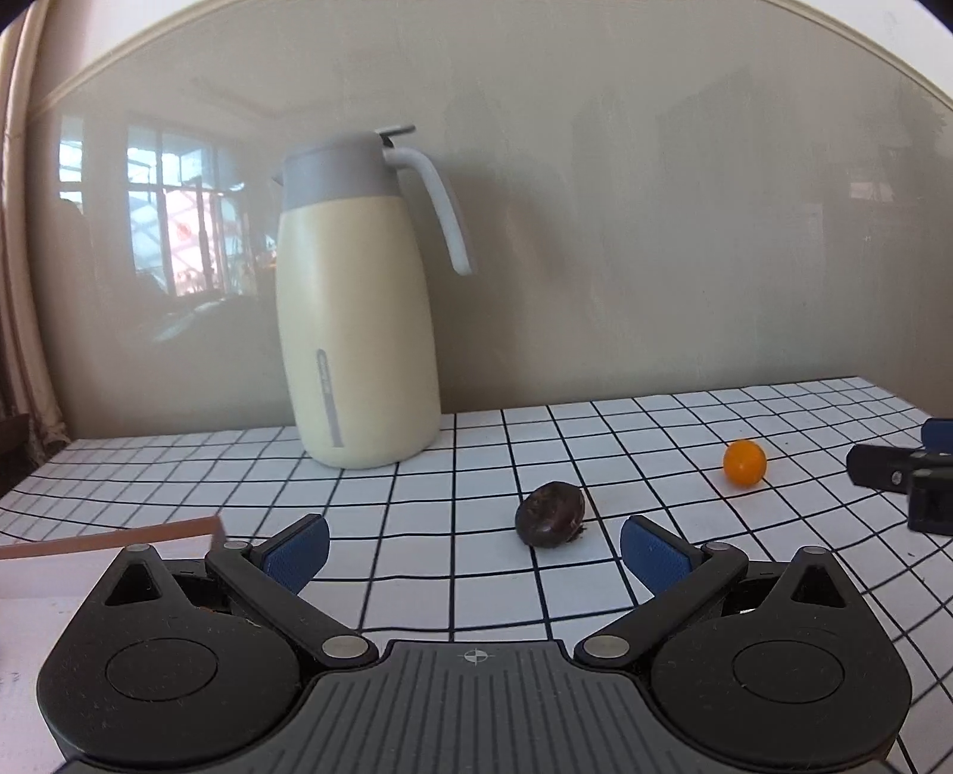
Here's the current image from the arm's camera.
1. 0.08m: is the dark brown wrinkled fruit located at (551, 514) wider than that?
No
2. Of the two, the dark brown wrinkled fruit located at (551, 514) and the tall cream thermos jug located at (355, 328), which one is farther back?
The tall cream thermos jug
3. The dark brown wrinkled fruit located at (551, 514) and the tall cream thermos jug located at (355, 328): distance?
About 0.192m
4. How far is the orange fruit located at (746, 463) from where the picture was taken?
About 0.273m
